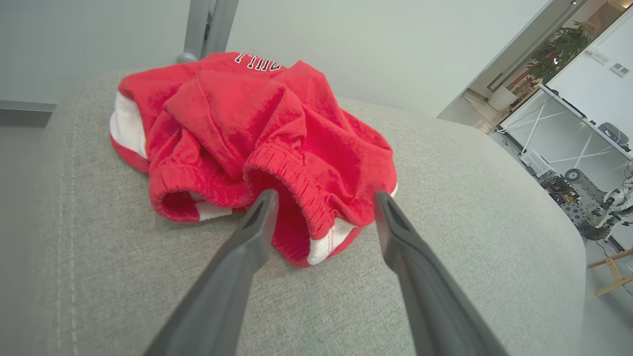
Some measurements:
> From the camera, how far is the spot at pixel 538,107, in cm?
287 cm
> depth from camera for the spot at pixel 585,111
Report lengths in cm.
250 cm
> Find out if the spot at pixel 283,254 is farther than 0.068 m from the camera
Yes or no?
yes
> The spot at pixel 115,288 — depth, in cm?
13 cm
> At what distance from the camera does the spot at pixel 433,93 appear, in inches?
38 in
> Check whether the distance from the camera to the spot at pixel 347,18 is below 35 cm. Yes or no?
no
